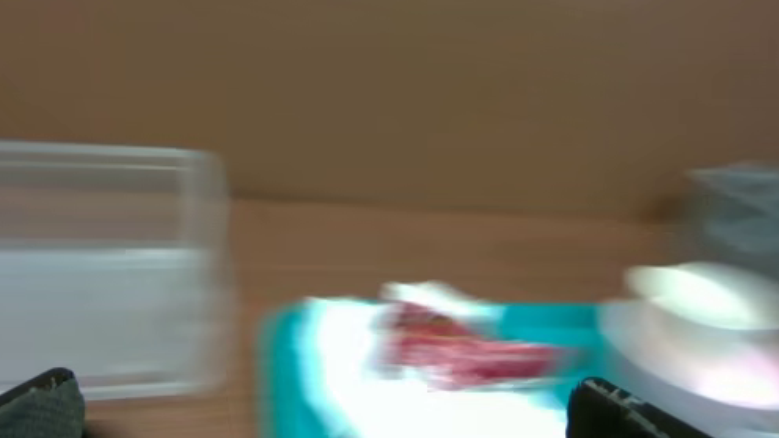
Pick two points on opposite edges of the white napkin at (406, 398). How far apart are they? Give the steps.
True size ~ 17.4 cm
Edge pixels: (307, 398), (550, 398)
Apparent size = 550 - 307 = 243 px
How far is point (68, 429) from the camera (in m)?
0.090
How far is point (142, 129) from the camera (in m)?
0.565
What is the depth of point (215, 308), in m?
0.419
